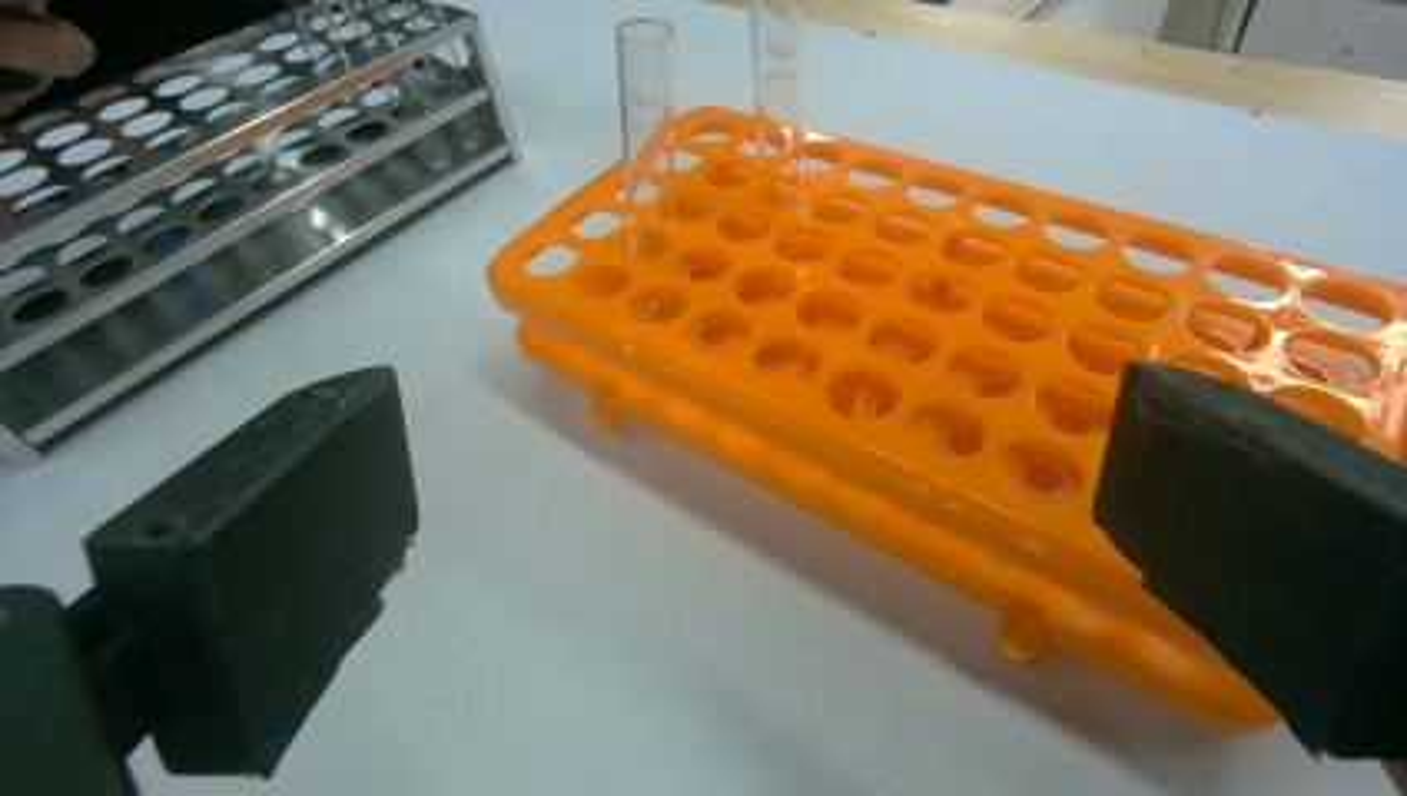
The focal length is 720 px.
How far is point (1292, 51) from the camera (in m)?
1.630
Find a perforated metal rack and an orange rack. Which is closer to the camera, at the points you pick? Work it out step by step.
Perforated metal rack: pixel (300, 157), depth ≈ 30.6 cm
Orange rack: pixel (877, 346), depth ≈ 19.7 cm
Compare the depths: 19.7 < 30.6
Closer: orange rack
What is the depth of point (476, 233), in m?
0.331
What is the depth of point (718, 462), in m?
0.212
